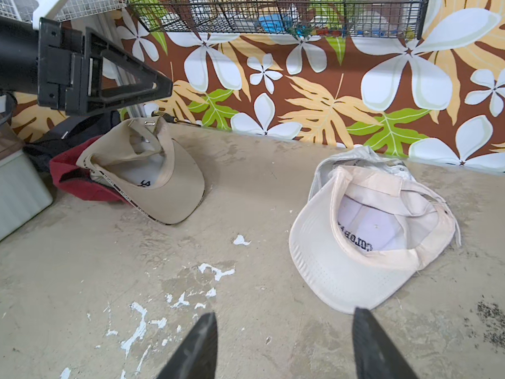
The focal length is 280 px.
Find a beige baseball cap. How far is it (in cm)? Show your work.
Position in the image: (143, 163)
Endpoints: (107, 132), (200, 200)
Size in the image = sqrt((200 - 107)**2 + (200 - 132)**2) = 115 px
Real size ~ 21.7 cm
Depth = focal length * real size / size in the image = 280 * 21.7 / 115 = 52.8 cm
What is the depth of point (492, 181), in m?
0.580
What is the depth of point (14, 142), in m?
0.535
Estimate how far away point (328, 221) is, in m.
0.436
